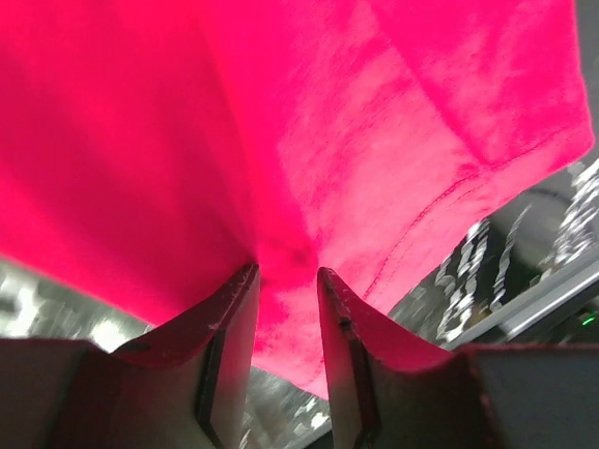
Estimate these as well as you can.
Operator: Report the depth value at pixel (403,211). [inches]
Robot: 6.5 in
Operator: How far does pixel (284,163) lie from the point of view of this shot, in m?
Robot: 0.127 m
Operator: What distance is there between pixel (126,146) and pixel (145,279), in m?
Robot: 0.043 m
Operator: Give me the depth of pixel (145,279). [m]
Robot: 0.124 m
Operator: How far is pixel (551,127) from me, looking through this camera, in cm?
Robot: 17.5 cm
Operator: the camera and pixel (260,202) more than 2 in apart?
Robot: Yes
